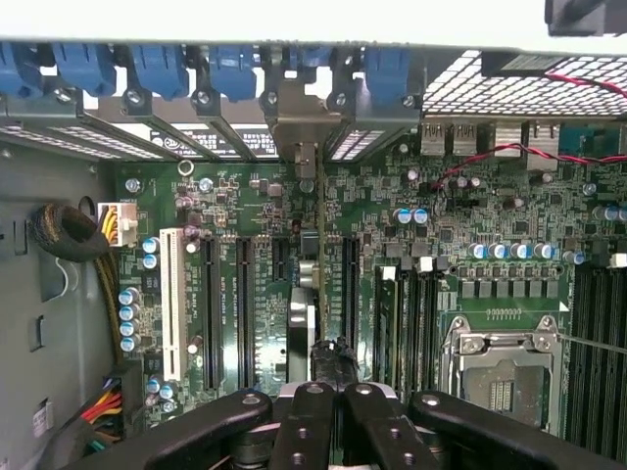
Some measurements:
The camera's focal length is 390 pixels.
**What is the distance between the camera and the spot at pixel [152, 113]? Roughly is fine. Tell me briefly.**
Maybe 12 centimeters.

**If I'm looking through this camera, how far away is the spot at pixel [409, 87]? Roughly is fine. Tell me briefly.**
Somewhere near 11 centimeters.

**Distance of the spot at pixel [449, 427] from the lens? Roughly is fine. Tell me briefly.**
9 centimeters from the camera.

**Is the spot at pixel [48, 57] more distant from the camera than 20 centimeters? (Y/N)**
N

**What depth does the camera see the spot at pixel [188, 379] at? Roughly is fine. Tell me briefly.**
Approximately 23 centimeters.

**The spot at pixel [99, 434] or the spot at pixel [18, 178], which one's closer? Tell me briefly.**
Pretty sure it's the spot at pixel [18, 178].

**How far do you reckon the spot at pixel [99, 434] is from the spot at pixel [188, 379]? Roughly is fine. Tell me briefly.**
Around 5 centimeters, point to point.

